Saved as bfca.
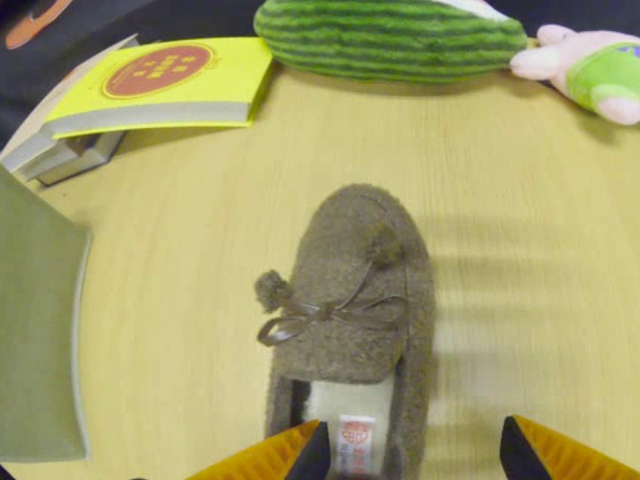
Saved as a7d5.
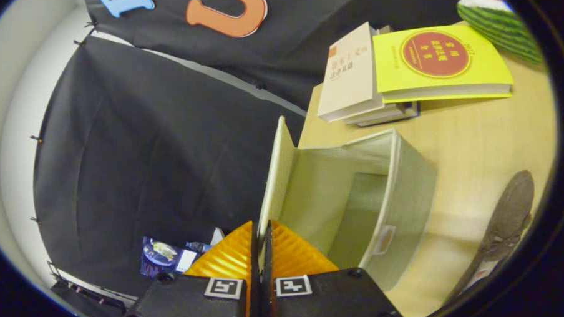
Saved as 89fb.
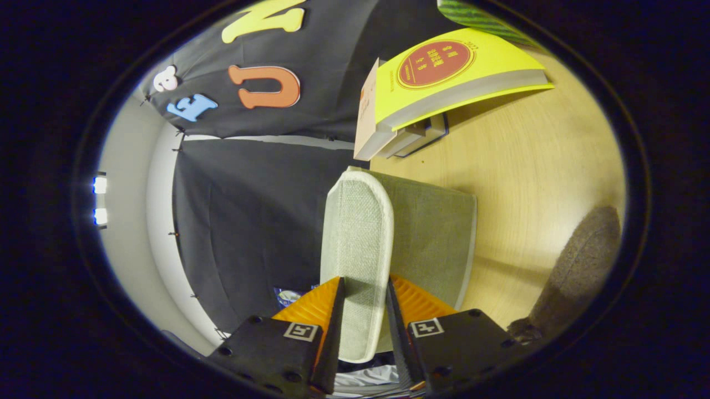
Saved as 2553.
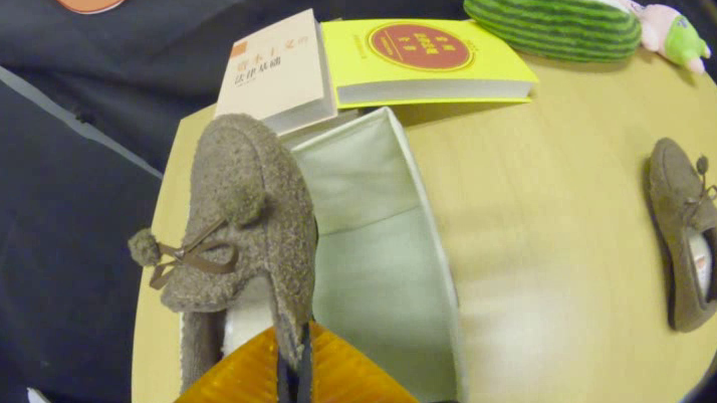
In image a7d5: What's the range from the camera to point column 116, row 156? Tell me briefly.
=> It's roughly 86.4 centimetres from the lens.
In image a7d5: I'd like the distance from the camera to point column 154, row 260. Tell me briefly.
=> It's about 79.3 centimetres away.
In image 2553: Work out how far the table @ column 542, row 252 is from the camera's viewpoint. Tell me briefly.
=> It's 30.2 centimetres away.
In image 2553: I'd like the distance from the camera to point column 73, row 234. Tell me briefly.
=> Approximately 61.3 centimetres.
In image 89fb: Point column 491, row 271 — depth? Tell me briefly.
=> The camera is 16.2 centimetres from point column 491, row 271.
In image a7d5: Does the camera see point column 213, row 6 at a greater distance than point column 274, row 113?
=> Nope.
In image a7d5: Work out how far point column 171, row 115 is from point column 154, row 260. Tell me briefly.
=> 90.5 centimetres
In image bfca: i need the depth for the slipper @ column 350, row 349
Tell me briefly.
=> Around 15.0 centimetres.
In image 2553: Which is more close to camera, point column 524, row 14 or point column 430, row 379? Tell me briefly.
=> Point column 430, row 379 sits closer.
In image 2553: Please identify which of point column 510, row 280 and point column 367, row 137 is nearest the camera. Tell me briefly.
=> The closer one is point column 367, row 137.
